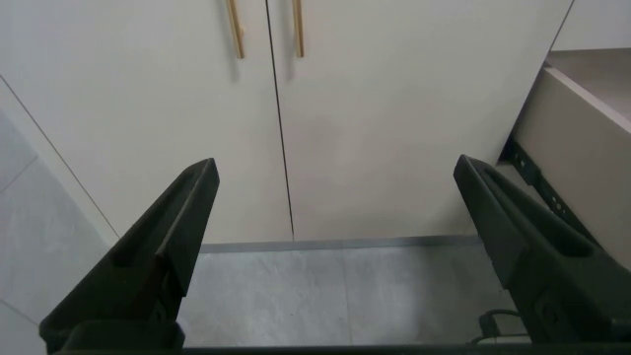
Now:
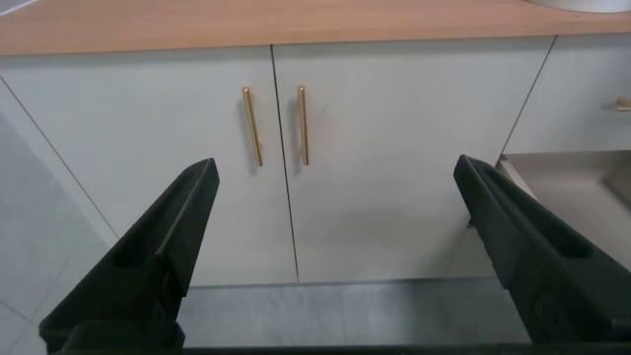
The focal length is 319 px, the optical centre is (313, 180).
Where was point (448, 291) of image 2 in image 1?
[466, 255]
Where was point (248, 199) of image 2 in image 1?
[230, 118]
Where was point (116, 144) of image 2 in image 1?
[57, 29]
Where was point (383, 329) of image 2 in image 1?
[392, 296]
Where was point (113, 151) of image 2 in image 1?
[55, 41]
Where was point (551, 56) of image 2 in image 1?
out of view
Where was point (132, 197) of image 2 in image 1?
[87, 115]
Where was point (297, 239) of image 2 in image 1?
[291, 178]
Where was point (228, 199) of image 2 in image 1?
[205, 118]
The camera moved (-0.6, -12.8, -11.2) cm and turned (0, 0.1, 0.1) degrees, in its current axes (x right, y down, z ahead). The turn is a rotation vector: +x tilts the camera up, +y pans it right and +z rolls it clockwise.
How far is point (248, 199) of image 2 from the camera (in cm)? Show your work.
Match in image 1: (230, 118)
Lens distortion: small
Corrected for the turn = (230, 118) rotated by (0, -0.1, -0.1) degrees = (229, 118)
Disparity in y = 118 - 199 = -81 px
Pixels from centre = 118 - 180 = -62 px
Depth = (focal length * move down - pixels from centre * move ahead) / disparity = (319 * (-12.8) - (-62) * (-11.2)) / (-81) = (-4083.2 - 694.4) / (-81) = -4777.6 / (-81) = 59.0 cm
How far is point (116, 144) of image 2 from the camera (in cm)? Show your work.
Match in image 1: (57, 29)
Lens distortion: small
Corrected for the turn = (57, 29) rotated by (0, -0.1, -0.1) degrees = (56, 29)
Disparity in y = 29 - 144 = -115 px
Pixels from centre = 29 - 180 = -151 px
Depth = (focal length * move down - pixels from centre * move ahead) / disparity = (319 * (-12.8) - (-151) * (-11.2)) / (-115) = (-4083.2 - 1691.2) / (-115) = -5774.4 / (-115) = 50.2 cm
